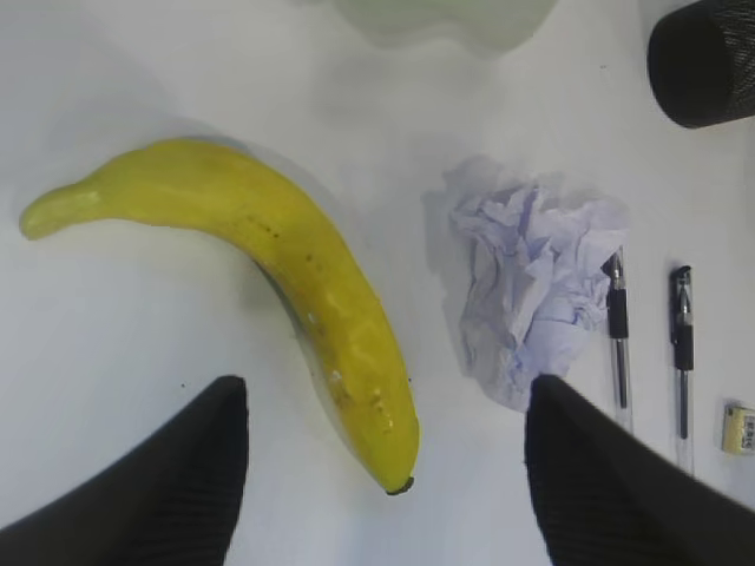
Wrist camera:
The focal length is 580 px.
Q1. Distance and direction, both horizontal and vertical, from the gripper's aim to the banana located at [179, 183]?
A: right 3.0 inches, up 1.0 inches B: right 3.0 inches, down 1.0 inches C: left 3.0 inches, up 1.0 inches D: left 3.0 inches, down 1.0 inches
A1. C

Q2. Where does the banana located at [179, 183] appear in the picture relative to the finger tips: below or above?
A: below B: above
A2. B

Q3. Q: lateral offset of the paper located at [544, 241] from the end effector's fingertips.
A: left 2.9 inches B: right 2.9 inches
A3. B

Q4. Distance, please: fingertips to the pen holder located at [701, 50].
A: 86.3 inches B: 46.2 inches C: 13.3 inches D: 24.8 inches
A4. C

